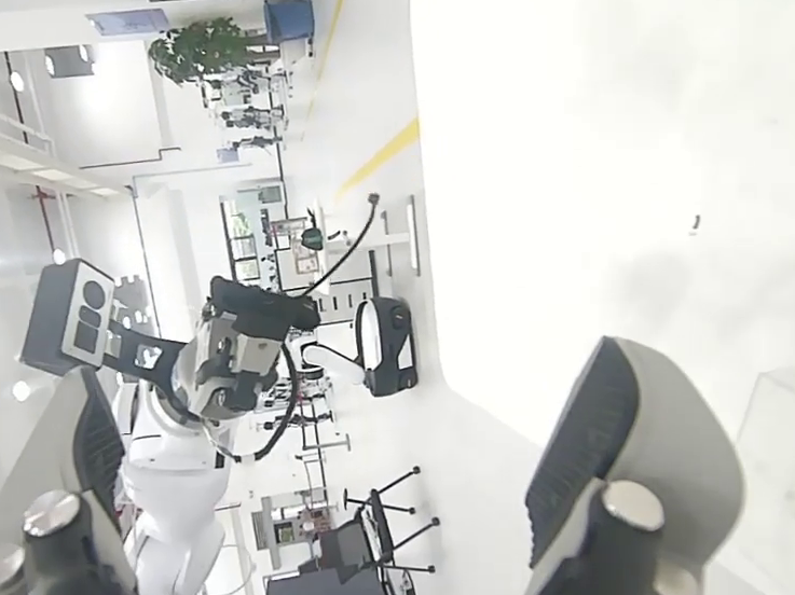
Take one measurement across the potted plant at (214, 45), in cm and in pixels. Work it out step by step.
Real size: about 106.1 cm
Edges: (155, 64), (250, 35)
Apparent size = sqrt((250 - 155)^2 + (64 - 35)^2) = 99 px
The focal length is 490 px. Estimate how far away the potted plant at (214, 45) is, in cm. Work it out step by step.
Distance = focal length * real size / apparent size = 490 * 106.1 / 99 = 525.1 cm
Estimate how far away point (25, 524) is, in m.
0.080
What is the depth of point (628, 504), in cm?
7.4
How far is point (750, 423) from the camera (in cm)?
26.5
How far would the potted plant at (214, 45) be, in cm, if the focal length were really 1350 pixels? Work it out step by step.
Distance = focal length * real size / apparent size = 1350 * 106.1 / 99 = 1446.8 cm
